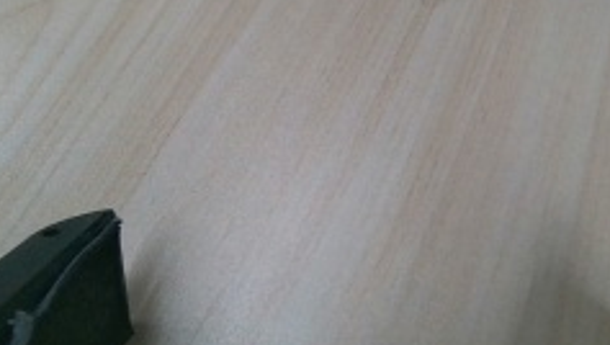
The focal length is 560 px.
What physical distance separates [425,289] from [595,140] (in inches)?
2.04

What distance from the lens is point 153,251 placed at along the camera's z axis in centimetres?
10.9

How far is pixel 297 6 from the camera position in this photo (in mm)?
140

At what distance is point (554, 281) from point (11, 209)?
0.108 metres

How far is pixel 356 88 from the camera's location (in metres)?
0.127

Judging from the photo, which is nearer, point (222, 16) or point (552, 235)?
point (552, 235)

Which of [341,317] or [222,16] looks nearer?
[341,317]

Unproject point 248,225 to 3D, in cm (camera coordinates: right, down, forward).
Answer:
(-1.1, 1.1, 11.1)

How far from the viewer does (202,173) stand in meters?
0.117

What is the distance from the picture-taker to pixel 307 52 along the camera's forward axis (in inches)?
5.21

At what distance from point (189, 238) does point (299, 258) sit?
0.022m

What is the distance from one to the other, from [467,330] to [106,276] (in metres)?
0.063

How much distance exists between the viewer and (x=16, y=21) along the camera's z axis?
139 mm

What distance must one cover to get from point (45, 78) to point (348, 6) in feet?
0.241

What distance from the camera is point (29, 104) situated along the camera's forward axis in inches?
5.00

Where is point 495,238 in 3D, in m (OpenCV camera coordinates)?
(0.038, 0.013, 0.108)

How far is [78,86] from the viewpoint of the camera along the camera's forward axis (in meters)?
0.129

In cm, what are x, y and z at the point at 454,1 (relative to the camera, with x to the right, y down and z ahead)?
(3.7, -4.2, 14.0)

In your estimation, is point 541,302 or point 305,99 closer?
point 541,302

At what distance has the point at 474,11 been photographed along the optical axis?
0.138 metres
